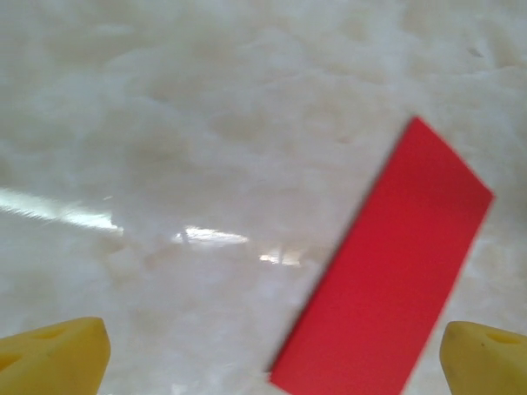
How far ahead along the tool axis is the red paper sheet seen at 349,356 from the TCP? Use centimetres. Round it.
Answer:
8 cm.
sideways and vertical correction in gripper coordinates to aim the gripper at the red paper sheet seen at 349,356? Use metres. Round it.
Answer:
0.05 m right, then 0.10 m down.
